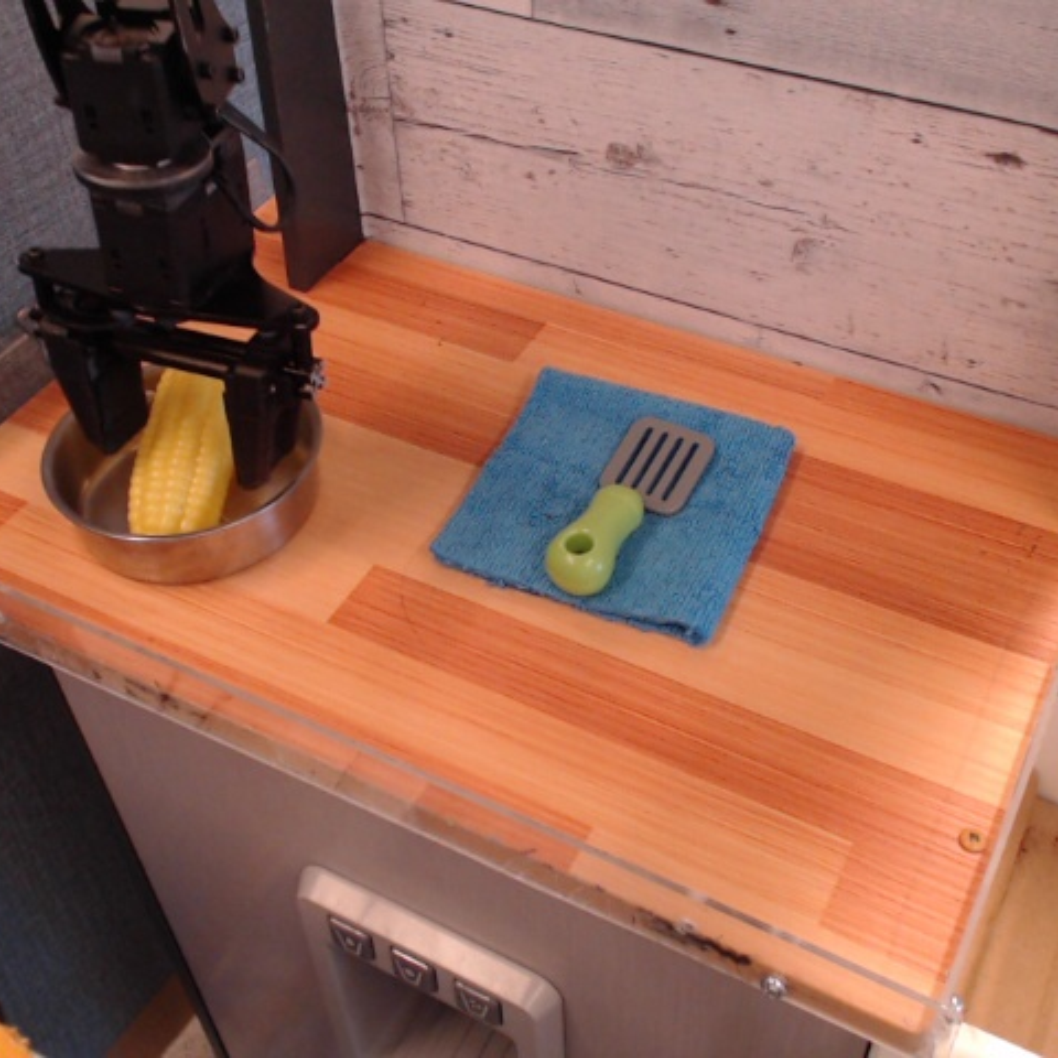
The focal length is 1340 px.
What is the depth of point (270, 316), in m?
0.411
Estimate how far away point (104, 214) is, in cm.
39.8
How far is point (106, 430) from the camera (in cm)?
45.8
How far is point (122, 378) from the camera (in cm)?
46.0
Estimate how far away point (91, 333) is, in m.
0.436
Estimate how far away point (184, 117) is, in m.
0.387
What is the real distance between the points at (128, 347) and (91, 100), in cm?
8.8
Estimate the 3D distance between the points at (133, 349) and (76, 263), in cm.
3.2
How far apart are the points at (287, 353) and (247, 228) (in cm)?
4.6
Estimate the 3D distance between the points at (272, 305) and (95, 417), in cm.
8.1
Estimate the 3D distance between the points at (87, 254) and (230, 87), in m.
0.078
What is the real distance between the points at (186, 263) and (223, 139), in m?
0.040
